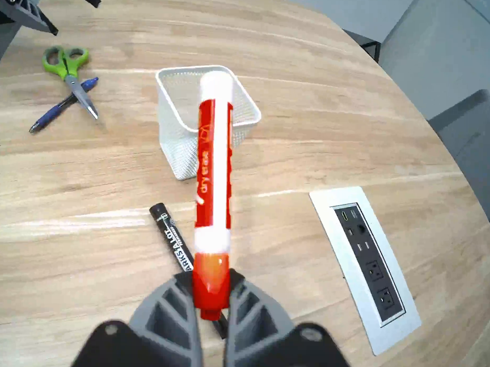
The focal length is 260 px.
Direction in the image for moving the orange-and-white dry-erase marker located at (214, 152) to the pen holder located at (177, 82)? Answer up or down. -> Up.
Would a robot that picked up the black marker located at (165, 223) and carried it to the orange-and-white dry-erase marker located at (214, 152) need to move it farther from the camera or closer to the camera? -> Closer.
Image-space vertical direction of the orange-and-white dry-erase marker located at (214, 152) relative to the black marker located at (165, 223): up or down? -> Up.
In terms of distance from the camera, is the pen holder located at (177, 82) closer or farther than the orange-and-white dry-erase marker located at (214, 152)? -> Farther.
